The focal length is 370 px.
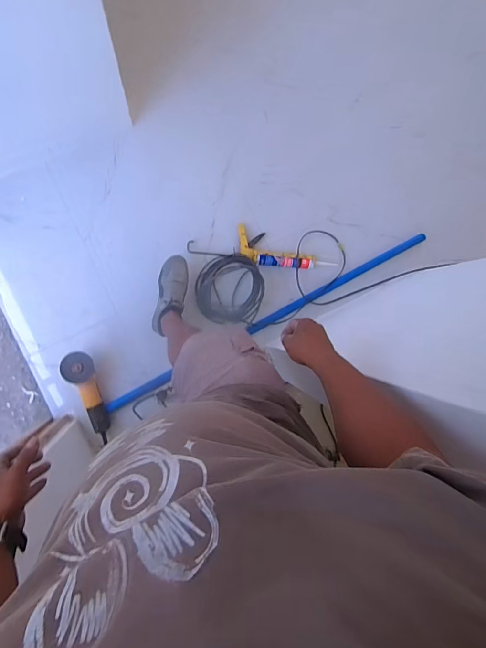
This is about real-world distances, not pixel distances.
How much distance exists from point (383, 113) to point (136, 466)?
62.82 inches

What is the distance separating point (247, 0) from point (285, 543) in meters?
2.037

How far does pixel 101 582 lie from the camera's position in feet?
0.844

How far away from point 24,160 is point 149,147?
1.358 ft

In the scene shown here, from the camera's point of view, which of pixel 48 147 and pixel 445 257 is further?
pixel 445 257

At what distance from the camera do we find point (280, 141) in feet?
4.556

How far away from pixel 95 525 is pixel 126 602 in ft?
0.304

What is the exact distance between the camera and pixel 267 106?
137.4 cm

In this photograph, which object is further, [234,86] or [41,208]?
[234,86]

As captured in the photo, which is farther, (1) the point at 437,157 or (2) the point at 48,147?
(1) the point at 437,157

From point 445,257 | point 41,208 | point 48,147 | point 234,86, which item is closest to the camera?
point 48,147

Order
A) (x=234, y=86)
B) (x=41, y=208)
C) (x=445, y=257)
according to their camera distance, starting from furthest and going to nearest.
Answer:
(x=445, y=257)
(x=234, y=86)
(x=41, y=208)

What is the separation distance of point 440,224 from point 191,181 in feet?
3.260

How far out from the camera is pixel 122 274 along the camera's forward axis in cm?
129.9

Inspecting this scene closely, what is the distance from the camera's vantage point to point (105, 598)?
248mm

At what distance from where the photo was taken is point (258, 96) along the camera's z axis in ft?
4.492

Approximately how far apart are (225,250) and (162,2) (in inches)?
43.81

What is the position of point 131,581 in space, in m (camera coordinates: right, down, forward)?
(-0.071, 0.161, 0.252)

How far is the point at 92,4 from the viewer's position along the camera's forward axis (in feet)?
2.357

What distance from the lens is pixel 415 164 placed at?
4.765ft

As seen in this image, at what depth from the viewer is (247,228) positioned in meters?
1.345

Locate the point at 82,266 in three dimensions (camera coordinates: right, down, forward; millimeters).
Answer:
(-570, -210, 1290)

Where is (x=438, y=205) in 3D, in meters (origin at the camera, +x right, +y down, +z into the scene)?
(0.774, -0.478, 1.463)
